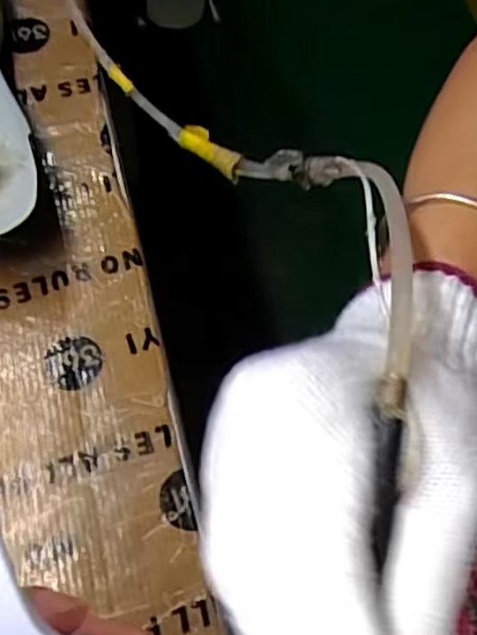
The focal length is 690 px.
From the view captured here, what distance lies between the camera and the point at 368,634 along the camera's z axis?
0.543 ft

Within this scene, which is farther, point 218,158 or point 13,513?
point 218,158

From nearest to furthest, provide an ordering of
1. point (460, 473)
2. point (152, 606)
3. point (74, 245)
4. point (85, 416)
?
1. point (460, 473)
2. point (152, 606)
3. point (85, 416)
4. point (74, 245)

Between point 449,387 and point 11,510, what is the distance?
0.244 metres

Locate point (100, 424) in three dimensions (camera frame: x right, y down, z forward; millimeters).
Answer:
(-76, 60, 379)

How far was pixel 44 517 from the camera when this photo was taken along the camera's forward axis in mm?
353

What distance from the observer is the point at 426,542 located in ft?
0.619

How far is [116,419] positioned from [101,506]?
4.8cm

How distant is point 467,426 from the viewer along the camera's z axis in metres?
0.205

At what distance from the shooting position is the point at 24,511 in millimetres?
353

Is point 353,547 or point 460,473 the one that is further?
point 460,473

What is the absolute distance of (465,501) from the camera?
19.3cm

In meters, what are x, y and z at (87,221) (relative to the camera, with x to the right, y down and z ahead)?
(-0.095, -0.060, 0.436)

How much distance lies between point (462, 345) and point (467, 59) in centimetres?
18.8

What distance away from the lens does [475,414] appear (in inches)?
8.31

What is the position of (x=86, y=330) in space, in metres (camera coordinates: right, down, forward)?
(-0.089, 0.008, 0.405)

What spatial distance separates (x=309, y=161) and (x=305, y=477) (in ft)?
0.790

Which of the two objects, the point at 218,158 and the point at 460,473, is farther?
the point at 218,158

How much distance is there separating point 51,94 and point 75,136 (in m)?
0.040

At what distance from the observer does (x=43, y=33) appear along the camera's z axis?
0.502 m

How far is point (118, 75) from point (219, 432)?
340mm

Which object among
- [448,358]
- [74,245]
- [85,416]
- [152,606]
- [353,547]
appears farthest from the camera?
[74,245]

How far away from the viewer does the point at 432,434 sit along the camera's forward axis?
0.651 ft
